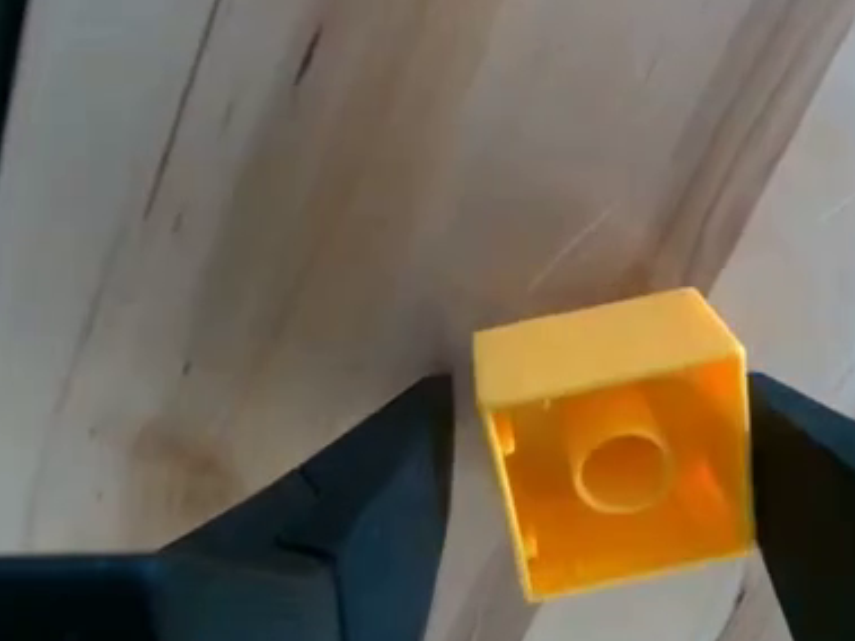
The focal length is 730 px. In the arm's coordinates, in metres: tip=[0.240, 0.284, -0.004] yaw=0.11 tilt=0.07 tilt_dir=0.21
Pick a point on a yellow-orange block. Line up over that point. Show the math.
Yellow-orange block: at (605, 380)
Where the gripper would land: (603, 406)
Error right in the image: about -0.003 m
Error up in the image: about 0.014 m
Image right, in the arm's axes = (cos(yaw), sin(yaw)) = (cos(0.11), sin(0.11)) = (0.994, 0.110)
Image up, in the arm's axes = (-sin(yaw), cos(yaw)) = (-0.110, 0.994)
Move = error right * image right + error up * image up = -0.003 * (0.994, 0.110) + 0.014 * (-0.110, 0.994) = (-0.005, 0.014) m
New position = tip + move = (0.240, 0.284) + (-0.005, 0.014) = (0.235, 0.298) m
Length of the move = sqrt((-0.005)^2 + 0.014^2) = 0.015 m
Lined up before the move (within 0.02 m)? 0.015 < 0.02, so yes
